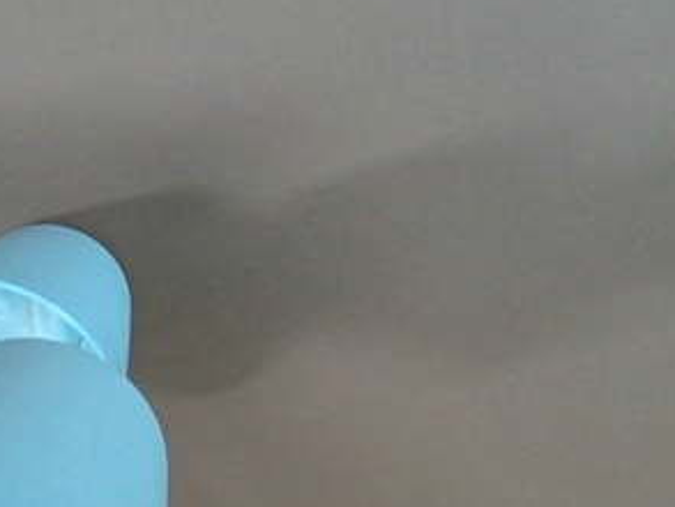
Question: More than 10 cm between the camera and pixel (243,77)?
Answer: yes

Question: Does the camera see pixel (8,358) from a shorter distance than pixel (461,434)?
Answer: yes

Question: Can you measure pixel (383,54) to pixel (307,492)? In cm, please. Number only.
Answer: 16.6

